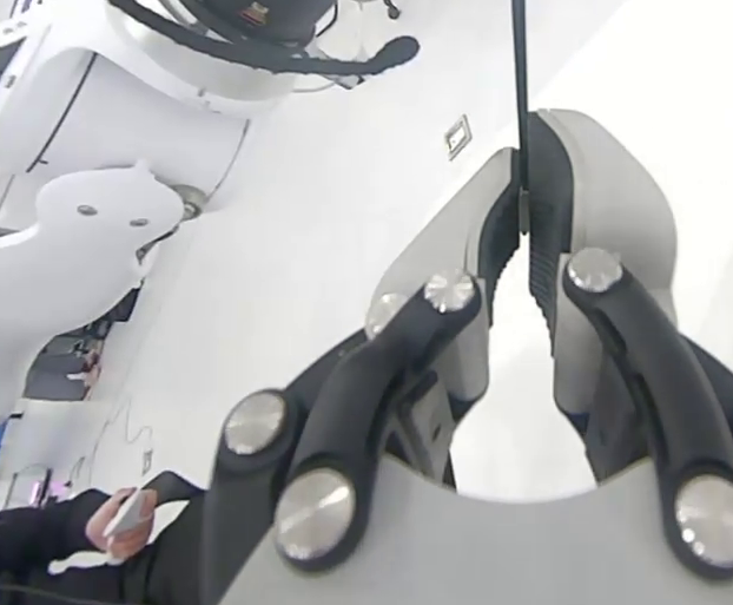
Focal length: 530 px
camera distance difference the point at x=666, y=103 vs the point at x=64, y=74 (centimetres): 7.6
Euclidean distance the point at x=197, y=68 to the point at x=317, y=236 (centimetres): 225.5
point-to-point distance the point at x=438, y=143–the point at x=585, y=238 (centimetres): 180.5
real distance the point at x=64, y=74 to the point at x=666, y=103 (centimetres): 32.0
